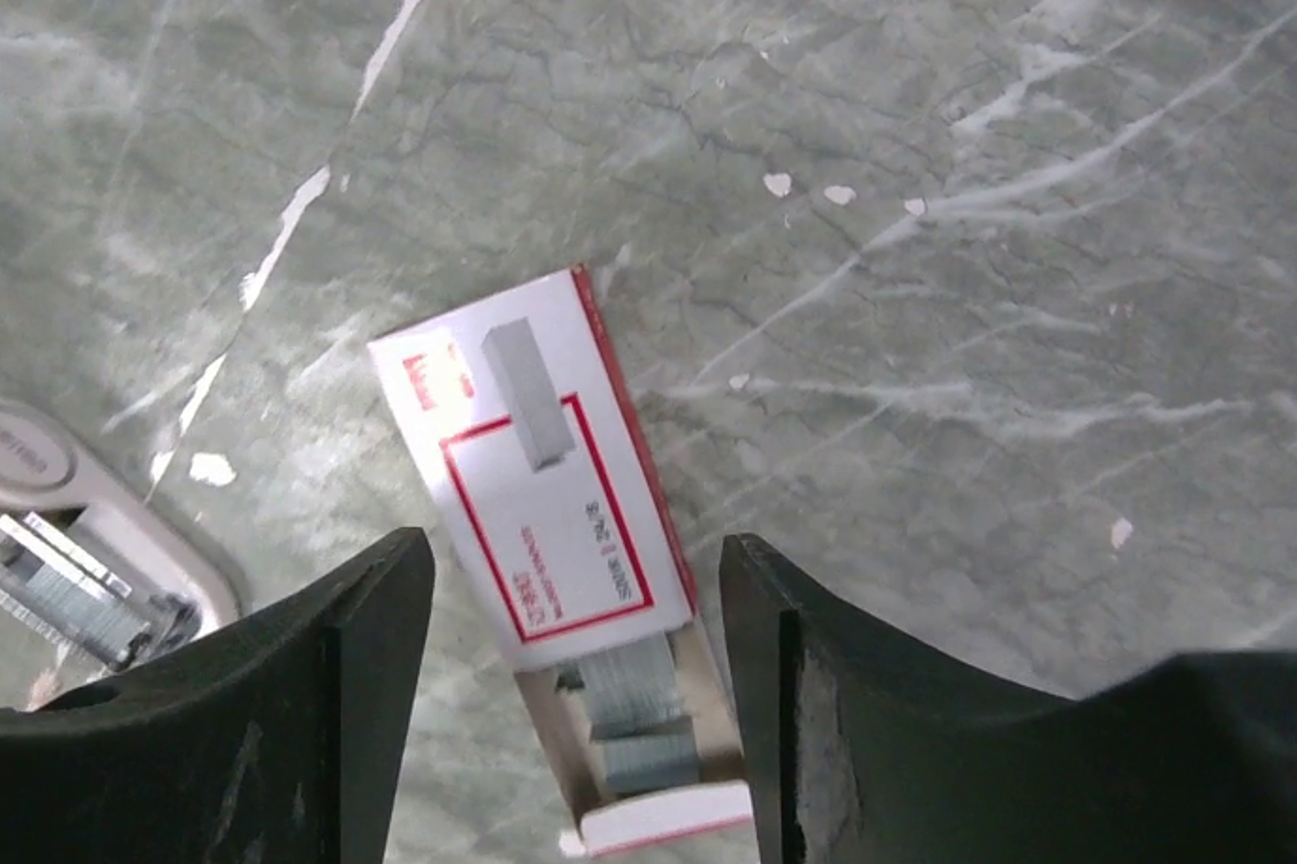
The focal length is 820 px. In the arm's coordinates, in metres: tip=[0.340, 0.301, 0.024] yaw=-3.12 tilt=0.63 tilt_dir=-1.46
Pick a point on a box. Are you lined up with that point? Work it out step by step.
Box: at (535, 480)
Spot straight below the gripper: (574, 550)
Offset right in the image ~ -0.007 m
Offset up in the image ~ 0.013 m
Image right, in the arm's axes = (cos(yaw), sin(yaw)) = (cos(-3.12), sin(-3.12)) = (-1.000, -0.022)
Image up, in the arm's axes = (-sin(yaw), cos(yaw)) = (0.022, -1.000)
Move = offset right * image right + offset up * image up = -0.007 * (-1.000, -0.022) + 0.013 * (0.022, -1.000) = (0.007, -0.013) m
New position = tip + move = (0.340, 0.301) + (0.007, -0.013) = (0.347, 0.288) m
Length of the move = sqrt(0.007**2 + (-0.013)**2) = 0.015 m
Lined up (within 0.02 m)? 0.015 < 0.02, so yes
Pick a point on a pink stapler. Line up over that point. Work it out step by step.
Pink stapler: at (19, 537)
Spot straight below the gripper: (574, 550)
Offset right in the image ~ -0.102 m
Offset up in the image ~ 0.001 m
Image right, in the arm's axes = (cos(yaw), sin(yaw)) = (cos(-3.12), sin(-3.12)) = (-1.000, -0.022)
Image up, in the arm's axes = (-sin(yaw), cos(yaw)) = (0.022, -1.000)
Move = offset right * image right + offset up * image up = -0.102 * (-1.000, -0.022) + 0.001 * (0.022, -1.000) = (0.102, 0.001) m
New position = tip + move = (0.340, 0.301) + (0.102, 0.001) = (0.442, 0.302) m
Length of the move = sqrt(0.102**2 + 0.001**2) = 0.102 m
Already lined up (within 0.02 m)? 0.102 >= 0.02, so no
